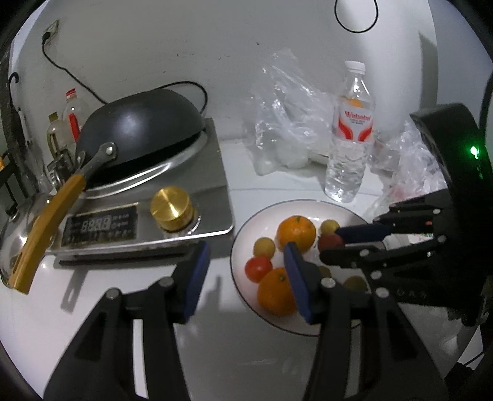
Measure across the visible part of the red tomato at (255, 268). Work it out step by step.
True size ~ 2.7 cm
Edge pixels: (247, 277), (267, 258)
Size in pixels = sqrt((267 - 247)**2 + (277 - 258)**2) = 28 px
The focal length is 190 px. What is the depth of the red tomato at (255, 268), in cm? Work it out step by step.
Depth = focal length * true size / size in pixels = 190 * 2.7 / 28 = 18.3 cm
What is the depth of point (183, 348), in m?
0.131
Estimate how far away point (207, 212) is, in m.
0.184
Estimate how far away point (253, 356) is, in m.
0.125
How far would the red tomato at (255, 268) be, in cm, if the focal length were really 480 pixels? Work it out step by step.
Depth = focal length * true size / size in pixels = 480 * 2.7 / 28 = 46.3 cm
